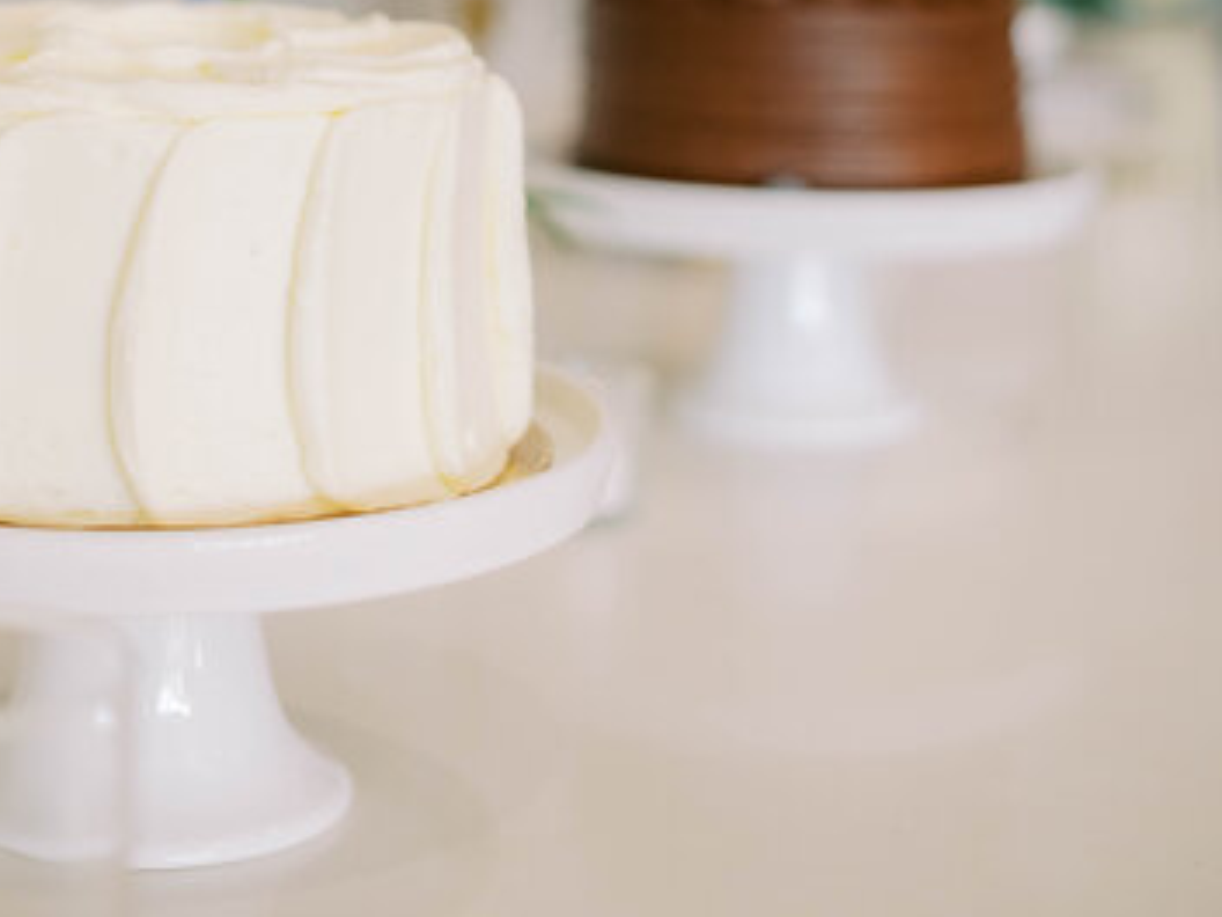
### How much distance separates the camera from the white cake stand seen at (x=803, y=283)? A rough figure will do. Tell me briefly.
Roughly 7 feet.

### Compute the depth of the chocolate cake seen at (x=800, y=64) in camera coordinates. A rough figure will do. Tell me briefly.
7 feet.

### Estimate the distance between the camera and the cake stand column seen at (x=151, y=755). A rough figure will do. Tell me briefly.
5 feet from the camera.

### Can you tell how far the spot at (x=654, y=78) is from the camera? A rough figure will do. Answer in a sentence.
The camera is 7 feet from the spot at (x=654, y=78).

